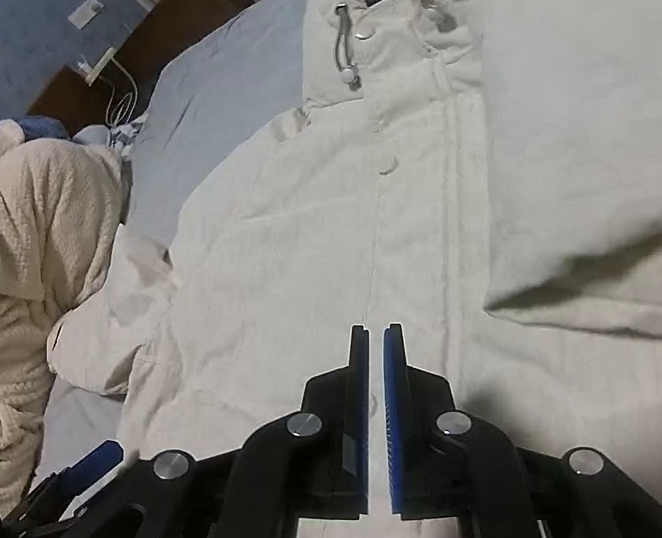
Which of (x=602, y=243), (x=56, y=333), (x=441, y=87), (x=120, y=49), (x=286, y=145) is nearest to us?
(x=602, y=243)

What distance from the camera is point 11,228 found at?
1.919 feet

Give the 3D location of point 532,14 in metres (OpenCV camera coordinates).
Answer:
(0.086, -0.111, 0.146)

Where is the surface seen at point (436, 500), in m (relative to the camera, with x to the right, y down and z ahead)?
(0.017, 0.041, 0.066)

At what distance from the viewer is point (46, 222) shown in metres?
0.648

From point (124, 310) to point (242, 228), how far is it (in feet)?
0.526

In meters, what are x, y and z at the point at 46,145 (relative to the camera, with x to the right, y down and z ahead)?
(-0.576, -0.227, 0.686)

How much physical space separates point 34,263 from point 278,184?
56.2 cm

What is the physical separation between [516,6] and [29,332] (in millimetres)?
805

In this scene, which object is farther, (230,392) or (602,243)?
(230,392)

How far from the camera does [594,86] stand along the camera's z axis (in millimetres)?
118

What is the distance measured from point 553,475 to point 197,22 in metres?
1.342

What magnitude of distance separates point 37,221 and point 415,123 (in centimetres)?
69.4

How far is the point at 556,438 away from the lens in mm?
130

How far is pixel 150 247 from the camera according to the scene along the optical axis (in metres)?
0.449

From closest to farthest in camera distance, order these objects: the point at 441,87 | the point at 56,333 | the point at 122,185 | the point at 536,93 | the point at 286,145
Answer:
the point at 536,93 < the point at 441,87 < the point at 286,145 < the point at 56,333 < the point at 122,185

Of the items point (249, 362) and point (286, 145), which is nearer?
point (249, 362)

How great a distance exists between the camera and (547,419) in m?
0.136

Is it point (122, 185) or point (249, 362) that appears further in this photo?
point (122, 185)

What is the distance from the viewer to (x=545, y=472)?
0.066m

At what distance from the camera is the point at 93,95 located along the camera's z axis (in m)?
1.304

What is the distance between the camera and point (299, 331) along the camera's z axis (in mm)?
256
